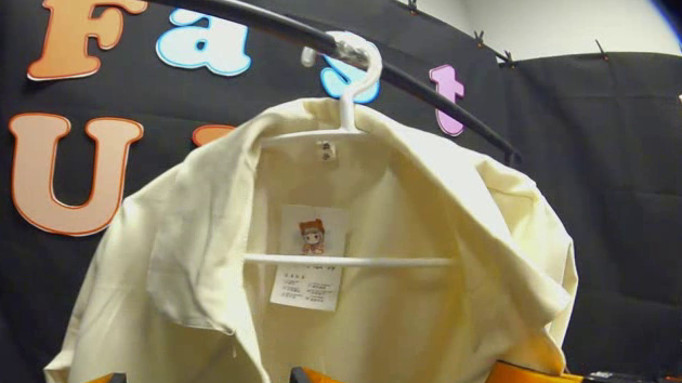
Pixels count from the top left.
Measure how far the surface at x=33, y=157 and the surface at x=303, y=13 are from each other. 80 cm.
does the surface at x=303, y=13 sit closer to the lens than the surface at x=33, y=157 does No.
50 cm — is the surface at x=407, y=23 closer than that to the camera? No.
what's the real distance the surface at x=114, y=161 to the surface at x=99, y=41 35 cm.
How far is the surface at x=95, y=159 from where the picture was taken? 59 cm.
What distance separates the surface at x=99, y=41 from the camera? 60 cm.
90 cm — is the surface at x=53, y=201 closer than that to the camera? Yes.
